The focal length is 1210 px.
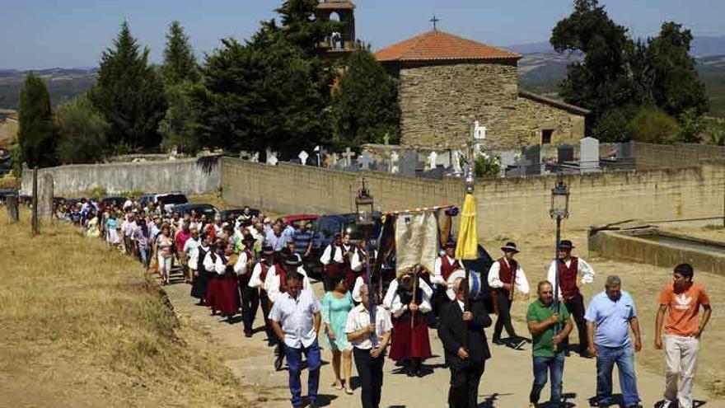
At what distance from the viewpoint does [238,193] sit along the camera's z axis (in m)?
50.7

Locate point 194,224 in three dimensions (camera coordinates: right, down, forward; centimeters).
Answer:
(-386, 47, 2780)

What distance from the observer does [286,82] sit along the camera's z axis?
53125mm

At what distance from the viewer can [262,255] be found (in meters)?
19.0

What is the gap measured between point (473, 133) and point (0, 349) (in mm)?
38865

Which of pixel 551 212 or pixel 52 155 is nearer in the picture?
pixel 551 212

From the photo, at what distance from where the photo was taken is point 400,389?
15648 millimetres

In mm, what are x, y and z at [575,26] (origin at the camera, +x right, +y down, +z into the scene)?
(12367, -10286, 70188)

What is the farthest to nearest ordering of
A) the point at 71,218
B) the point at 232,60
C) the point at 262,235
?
the point at 232,60, the point at 71,218, the point at 262,235

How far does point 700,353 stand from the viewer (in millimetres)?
17047

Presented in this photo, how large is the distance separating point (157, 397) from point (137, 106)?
205ft

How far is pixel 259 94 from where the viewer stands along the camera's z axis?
52.6 metres

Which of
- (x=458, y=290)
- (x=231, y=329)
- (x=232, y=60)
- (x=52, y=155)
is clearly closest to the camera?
(x=458, y=290)

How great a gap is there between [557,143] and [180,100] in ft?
84.3

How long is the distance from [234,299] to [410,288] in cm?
637

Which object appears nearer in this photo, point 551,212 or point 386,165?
point 551,212

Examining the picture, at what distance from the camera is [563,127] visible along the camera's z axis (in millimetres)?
64188

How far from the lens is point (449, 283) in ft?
53.8

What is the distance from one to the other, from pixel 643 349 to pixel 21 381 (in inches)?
355

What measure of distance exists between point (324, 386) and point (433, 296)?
2.19 metres

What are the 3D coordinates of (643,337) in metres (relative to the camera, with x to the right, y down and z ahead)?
(4.34, 2.06, 18.66)

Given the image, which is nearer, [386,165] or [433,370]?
[433,370]

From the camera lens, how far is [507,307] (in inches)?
705
